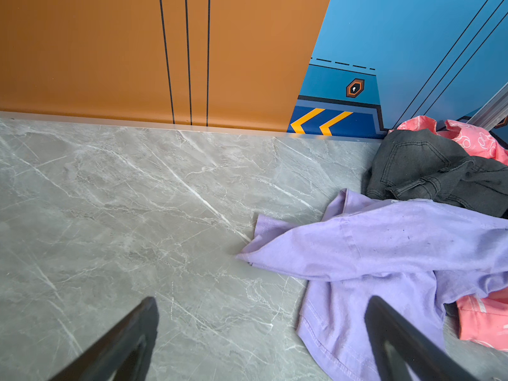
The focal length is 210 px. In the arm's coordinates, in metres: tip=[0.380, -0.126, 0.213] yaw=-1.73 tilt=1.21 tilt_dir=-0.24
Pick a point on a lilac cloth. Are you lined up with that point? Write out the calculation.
Lilac cloth: at (420, 253)
Where the gripper would land, going straight down: (223, 361)
Gap right in the image ≈ 0.259 m
Gap up in the image ≈ 0.111 m
Image right, in the arm's axes = (cos(yaw), sin(yaw)) = (cos(-1.73), sin(-1.73)) = (-0.159, -0.987)
Image up, in the arm's axes = (-sin(yaw), cos(yaw)) = (0.987, -0.159)
Move = gap right · image right + gap up · image up = 0.259 · (-0.159, -0.987) + 0.111 · (0.987, -0.159) = (0.068, -0.273) m
Goal = tip + move = (0.380, -0.126) + (0.068, -0.273) = (0.448, -0.399) m
Length of the move = √(0.068² + (-0.273)²) = 0.281 m
Lined up (within 0.02 m)? 0.281 ≥ 0.02, so no
